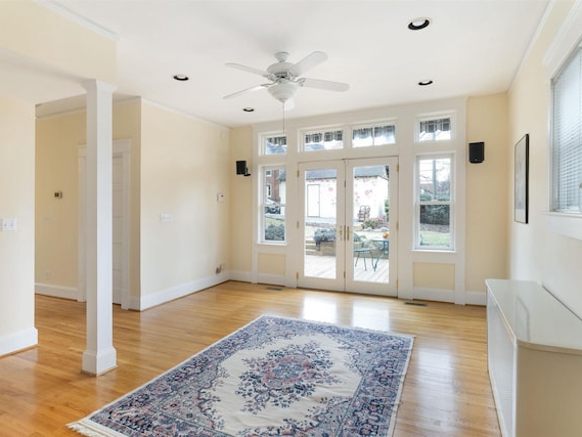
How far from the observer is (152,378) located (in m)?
2.61

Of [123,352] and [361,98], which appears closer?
[123,352]

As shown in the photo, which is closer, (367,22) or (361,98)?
(367,22)

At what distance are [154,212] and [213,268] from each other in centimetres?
162

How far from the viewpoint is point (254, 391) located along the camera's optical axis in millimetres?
2407

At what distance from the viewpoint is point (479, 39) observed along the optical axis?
2910mm

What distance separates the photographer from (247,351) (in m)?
3.08

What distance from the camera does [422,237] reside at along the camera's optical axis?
4.90 m

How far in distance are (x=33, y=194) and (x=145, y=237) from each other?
4.59 feet

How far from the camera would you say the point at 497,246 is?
14.5ft

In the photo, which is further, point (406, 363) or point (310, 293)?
point (310, 293)

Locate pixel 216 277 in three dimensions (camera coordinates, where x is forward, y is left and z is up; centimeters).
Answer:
(585, 134, -107)

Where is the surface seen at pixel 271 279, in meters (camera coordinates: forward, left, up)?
(5.88, 0.35, -1.11)

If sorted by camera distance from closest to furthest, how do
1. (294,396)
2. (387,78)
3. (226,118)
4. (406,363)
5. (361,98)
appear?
(294,396) < (406,363) < (387,78) < (361,98) < (226,118)

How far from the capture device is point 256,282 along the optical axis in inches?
236

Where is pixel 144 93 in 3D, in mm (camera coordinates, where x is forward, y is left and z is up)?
(4233, 1902, 1622)

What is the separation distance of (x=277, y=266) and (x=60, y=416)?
155 inches

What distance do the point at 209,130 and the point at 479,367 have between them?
500 cm

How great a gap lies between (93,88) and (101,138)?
0.41 m

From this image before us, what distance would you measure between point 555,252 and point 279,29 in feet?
8.72

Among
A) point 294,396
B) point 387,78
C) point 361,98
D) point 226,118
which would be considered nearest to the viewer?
point 294,396

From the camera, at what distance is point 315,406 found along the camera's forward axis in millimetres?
2217

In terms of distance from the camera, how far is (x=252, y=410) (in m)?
2.17
